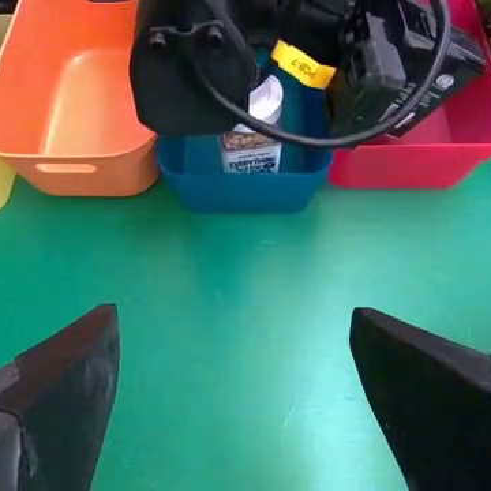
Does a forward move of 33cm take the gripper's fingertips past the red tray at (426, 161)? Yes.
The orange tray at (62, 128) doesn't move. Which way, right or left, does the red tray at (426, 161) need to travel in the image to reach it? Left.
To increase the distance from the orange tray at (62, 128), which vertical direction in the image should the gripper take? Down.
